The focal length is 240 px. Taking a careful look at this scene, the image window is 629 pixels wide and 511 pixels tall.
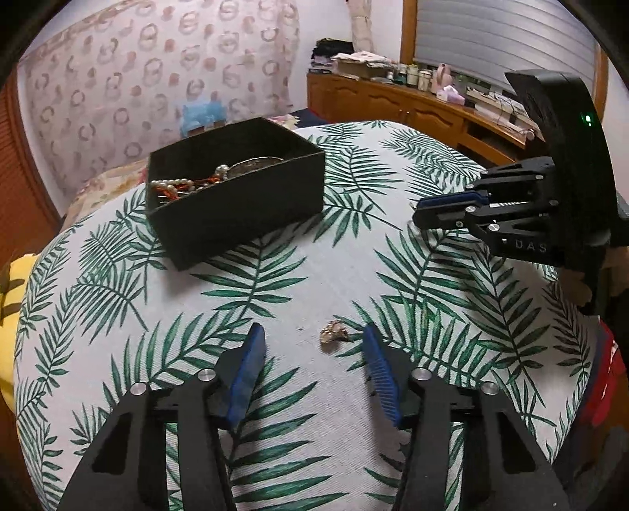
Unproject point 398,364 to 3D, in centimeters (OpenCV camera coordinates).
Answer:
(3.0, 3.5, 7.8)

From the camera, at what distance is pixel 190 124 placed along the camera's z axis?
4.783 feet

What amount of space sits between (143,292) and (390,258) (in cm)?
18.4

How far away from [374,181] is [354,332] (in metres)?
0.169

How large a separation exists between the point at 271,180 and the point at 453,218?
127 millimetres

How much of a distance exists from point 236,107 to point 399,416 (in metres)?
2.182

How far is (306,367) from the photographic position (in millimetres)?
120

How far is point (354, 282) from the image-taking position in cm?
15.6

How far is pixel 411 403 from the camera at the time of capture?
61mm

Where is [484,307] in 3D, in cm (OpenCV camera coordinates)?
(12.2, 2.9, 14.1)

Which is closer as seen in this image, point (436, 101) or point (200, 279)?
point (200, 279)

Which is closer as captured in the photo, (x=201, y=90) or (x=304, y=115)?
(x=304, y=115)

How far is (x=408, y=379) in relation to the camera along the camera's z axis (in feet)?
0.227

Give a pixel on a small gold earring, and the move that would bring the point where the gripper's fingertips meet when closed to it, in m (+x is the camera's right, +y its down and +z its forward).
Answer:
[333, 331], offset (0.011, 0.000, -0.002)

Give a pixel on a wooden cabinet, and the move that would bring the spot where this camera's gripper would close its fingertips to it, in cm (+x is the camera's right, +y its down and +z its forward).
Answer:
(413, 110), offset (58.5, -96.0, 98.8)

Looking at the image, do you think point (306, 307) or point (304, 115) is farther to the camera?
point (304, 115)

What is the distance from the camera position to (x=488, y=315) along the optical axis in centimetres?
13.7

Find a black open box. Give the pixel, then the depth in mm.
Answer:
[236,197], 143 mm

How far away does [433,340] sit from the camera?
12.8 cm

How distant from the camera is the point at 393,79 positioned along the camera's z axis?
4.227 ft
